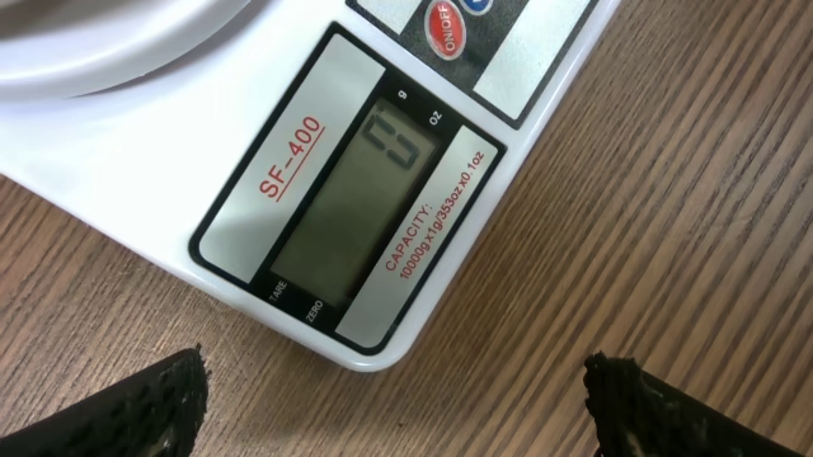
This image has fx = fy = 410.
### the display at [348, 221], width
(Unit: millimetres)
21 mm

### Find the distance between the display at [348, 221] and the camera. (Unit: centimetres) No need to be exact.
11 cm

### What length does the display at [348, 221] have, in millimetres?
51 mm

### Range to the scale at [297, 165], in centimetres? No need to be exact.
10 cm

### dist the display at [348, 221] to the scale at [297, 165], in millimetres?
19 mm

